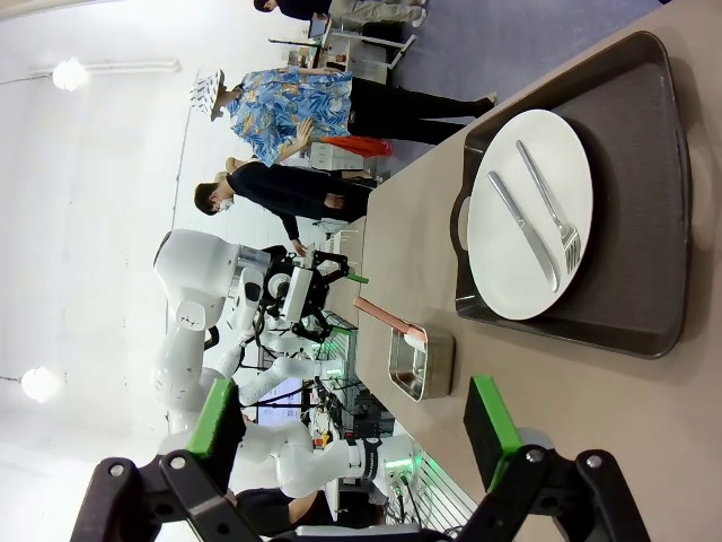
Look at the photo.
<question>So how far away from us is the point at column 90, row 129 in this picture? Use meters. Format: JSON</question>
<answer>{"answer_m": 3.47}</answer>
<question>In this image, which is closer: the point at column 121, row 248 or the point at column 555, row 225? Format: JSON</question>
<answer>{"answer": "point at column 555, row 225"}</answer>
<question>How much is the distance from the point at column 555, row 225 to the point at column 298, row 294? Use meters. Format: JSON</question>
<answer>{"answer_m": 0.34}</answer>
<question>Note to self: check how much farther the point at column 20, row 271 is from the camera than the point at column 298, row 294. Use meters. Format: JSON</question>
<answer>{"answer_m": 2.75}</answer>
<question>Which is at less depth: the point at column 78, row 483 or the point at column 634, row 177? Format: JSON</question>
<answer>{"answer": "point at column 634, row 177"}</answer>
